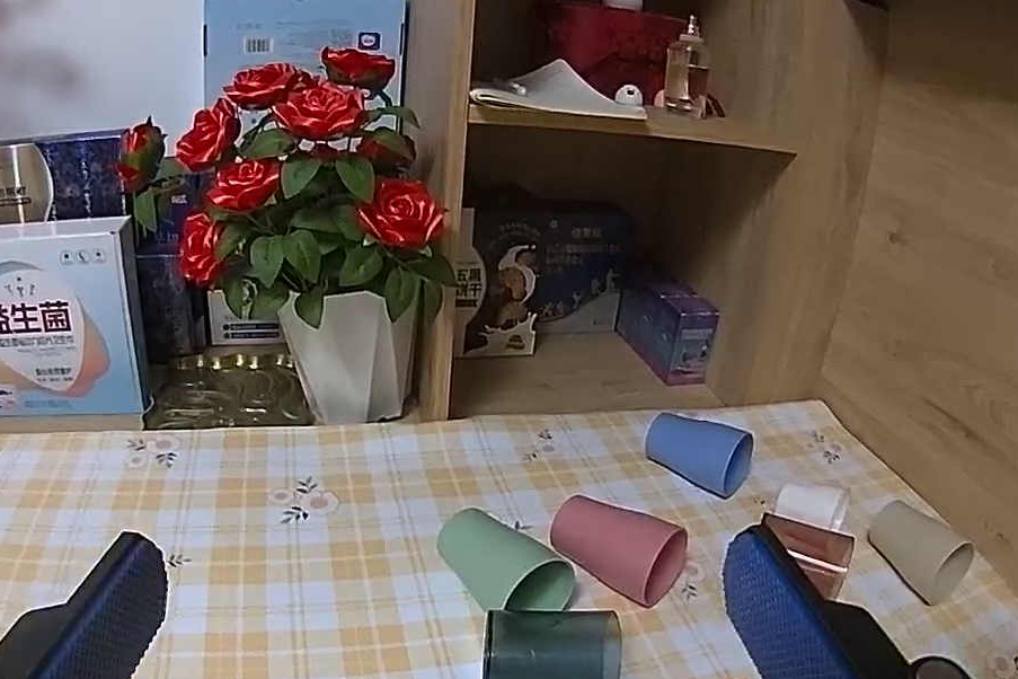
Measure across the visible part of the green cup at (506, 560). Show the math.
Physical span ~ 6.4 cm
Opposite edges: (483, 606), (522, 532)
Span in pixels = sqrt((522 - 483)**2 + (606 - 532)**2) = 84 px
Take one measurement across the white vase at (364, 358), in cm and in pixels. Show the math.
Physical span ~ 13.4 cm
Opposite edges: (293, 358), (412, 358)
Span in pixels = 412 - 293 = 119 px
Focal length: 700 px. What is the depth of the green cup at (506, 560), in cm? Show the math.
Distance = focal length * physical span / span in pixels = 700 * 6.4 / 84 = 53.3 cm
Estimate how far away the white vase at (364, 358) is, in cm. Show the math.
Distance = focal length * physical span / span in pixels = 700 * 13.4 / 119 = 78.8 cm
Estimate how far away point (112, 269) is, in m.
0.73
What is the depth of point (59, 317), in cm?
73.7
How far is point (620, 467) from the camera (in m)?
0.73
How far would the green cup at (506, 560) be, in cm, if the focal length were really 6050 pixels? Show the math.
Distance = focal length * physical span / span in pixels = 6050 * 6.4 / 84 = 461.0 cm
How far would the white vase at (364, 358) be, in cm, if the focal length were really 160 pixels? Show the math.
Distance = focal length * physical span / span in pixels = 160 * 13.4 / 119 = 18.0 cm
